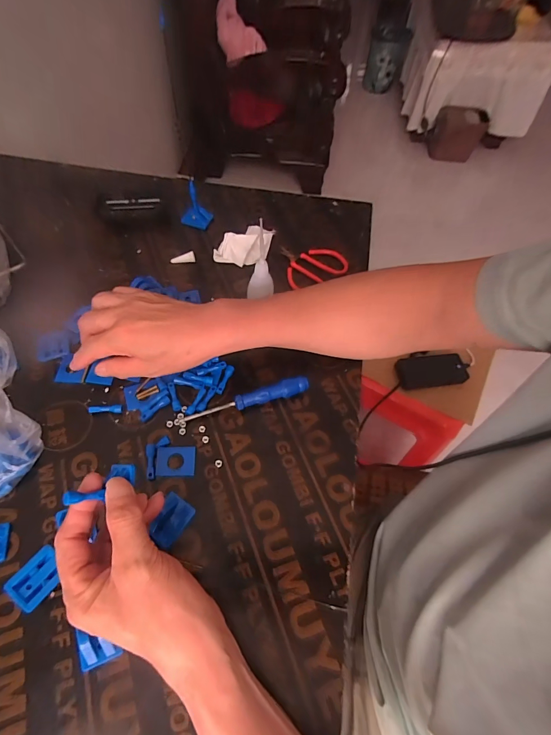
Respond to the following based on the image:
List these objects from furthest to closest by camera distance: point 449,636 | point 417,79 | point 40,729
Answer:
1. point 417,79
2. point 449,636
3. point 40,729

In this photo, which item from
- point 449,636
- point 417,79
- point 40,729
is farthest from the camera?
point 417,79

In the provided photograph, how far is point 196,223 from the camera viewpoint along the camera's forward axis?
565 mm

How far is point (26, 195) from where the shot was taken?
57.6cm

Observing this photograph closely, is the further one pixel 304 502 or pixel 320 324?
pixel 320 324

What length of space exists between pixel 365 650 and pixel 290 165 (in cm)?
193.4

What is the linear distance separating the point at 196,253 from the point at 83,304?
0.178 metres

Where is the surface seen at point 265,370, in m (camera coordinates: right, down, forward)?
(-0.016, 0.007, 0.437)

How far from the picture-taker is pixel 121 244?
531mm

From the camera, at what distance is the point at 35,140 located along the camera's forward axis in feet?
5.170

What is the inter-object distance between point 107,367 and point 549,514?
1.397ft

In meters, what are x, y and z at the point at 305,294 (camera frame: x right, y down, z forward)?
(0.030, -0.076, 0.394)

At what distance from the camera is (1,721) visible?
0.229 meters

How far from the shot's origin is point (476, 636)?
28.2 cm

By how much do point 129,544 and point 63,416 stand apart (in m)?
0.220

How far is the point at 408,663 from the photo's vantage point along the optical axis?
1.128 ft

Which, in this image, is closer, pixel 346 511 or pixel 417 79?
pixel 346 511

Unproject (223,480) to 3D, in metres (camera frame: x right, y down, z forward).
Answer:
(-0.056, 0.120, 0.351)

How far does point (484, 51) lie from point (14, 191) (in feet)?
7.357

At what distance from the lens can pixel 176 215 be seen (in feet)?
1.881

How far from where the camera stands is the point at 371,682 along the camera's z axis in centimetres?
39.1

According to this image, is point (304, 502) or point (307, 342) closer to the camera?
point (304, 502)

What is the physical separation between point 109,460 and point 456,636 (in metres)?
0.368
